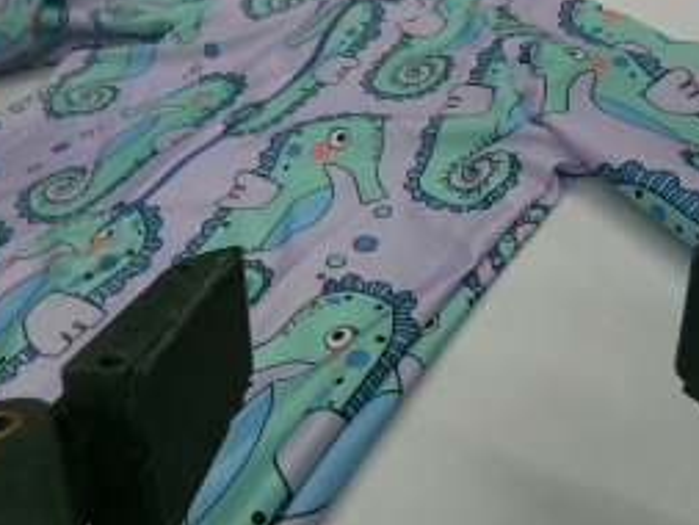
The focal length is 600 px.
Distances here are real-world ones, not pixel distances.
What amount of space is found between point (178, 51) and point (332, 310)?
0.22 meters

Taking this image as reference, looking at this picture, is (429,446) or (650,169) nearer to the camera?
(429,446)

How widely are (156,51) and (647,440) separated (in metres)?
0.32

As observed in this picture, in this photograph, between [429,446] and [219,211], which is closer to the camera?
[429,446]

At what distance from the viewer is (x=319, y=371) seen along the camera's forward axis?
0.17 m

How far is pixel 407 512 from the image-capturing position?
139 mm

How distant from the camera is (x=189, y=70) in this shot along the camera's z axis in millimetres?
335

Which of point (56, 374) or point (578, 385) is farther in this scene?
point (56, 374)

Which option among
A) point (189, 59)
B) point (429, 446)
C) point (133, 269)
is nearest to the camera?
point (429, 446)

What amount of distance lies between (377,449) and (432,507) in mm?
21

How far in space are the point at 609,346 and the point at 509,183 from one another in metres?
0.07

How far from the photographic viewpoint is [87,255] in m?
0.22

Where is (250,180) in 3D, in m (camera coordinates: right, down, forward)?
(-0.039, -0.033, 0.243)

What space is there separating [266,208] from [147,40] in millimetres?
190

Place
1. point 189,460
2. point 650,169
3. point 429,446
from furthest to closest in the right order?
point 650,169 → point 429,446 → point 189,460

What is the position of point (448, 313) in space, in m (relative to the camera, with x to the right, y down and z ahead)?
(0.029, 0.015, 0.173)

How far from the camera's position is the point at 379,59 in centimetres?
29.1

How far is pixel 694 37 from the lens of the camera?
26.0 centimetres

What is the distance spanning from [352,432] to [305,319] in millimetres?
42

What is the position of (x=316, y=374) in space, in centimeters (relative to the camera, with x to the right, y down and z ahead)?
(-0.8, 3.0, 16.5)

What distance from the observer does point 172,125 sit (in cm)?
29.1

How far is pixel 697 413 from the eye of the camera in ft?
0.45

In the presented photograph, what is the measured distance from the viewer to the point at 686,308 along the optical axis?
0.09 meters
